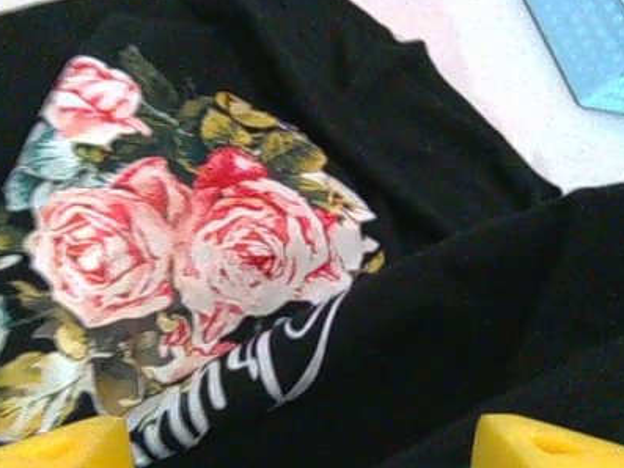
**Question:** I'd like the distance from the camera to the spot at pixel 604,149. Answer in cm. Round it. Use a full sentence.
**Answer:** The spot at pixel 604,149 appears at a camera distance of 57 centimeters.

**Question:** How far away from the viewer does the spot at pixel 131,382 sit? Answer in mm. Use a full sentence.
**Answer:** The camera is separated from the spot at pixel 131,382 by 236 millimeters.

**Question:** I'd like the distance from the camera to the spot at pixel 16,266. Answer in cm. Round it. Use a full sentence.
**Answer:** Seen from the camera, the spot at pixel 16,266 lies at a depth of 23 centimeters.

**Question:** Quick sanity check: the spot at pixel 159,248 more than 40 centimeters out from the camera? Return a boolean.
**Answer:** false

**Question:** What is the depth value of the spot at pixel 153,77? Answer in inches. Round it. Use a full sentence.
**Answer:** In camera coordinates, the spot at pixel 153,77 has a depth of 12 inches.

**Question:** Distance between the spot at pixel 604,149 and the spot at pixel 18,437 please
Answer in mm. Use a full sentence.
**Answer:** The Euclidean distance from the spot at pixel 604,149 to the spot at pixel 18,437 measures 535 millimeters.

